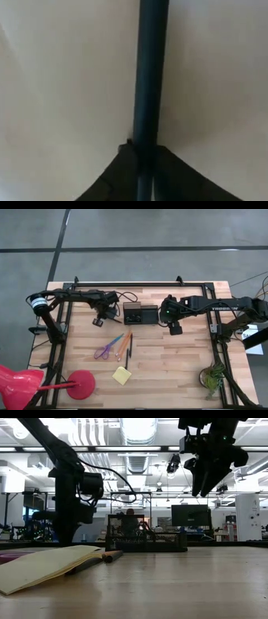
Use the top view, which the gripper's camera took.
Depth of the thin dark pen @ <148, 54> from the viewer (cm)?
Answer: 9.3
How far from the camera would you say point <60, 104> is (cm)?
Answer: 10.2
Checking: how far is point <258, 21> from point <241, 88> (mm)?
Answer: 24
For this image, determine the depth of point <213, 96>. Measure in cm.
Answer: 10.2
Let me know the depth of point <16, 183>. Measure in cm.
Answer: 11.2
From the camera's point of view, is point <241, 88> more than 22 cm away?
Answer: nope
